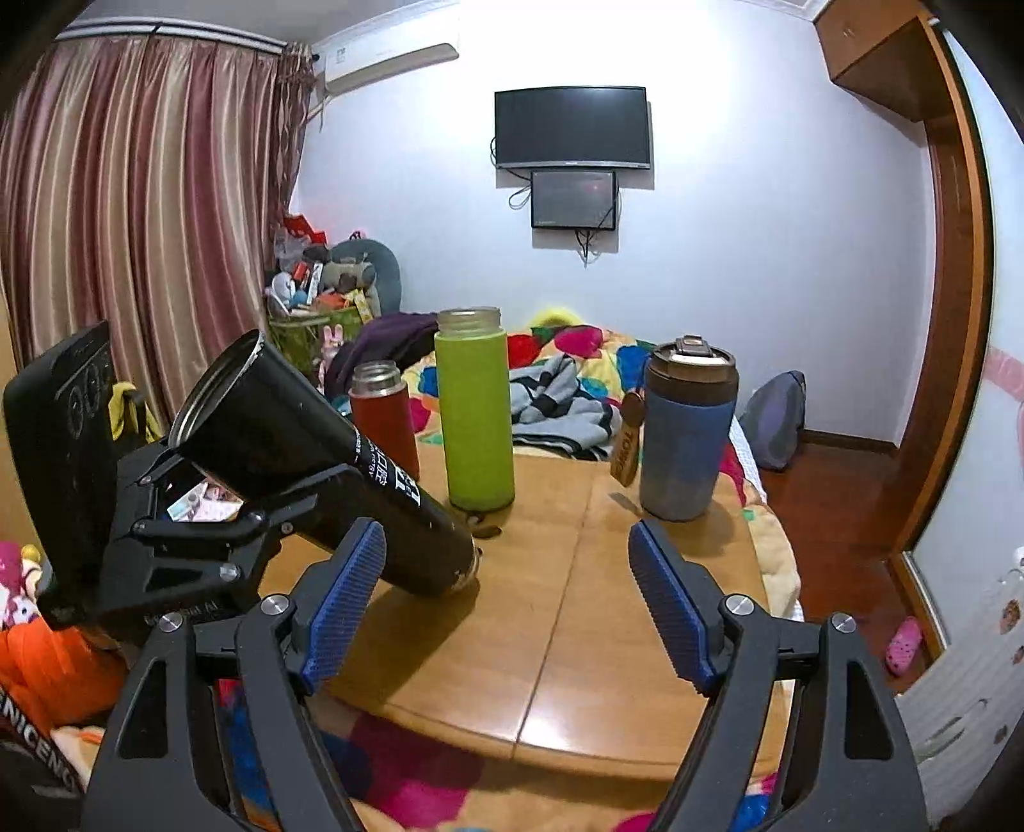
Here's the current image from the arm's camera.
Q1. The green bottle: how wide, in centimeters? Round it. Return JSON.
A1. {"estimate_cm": 6}

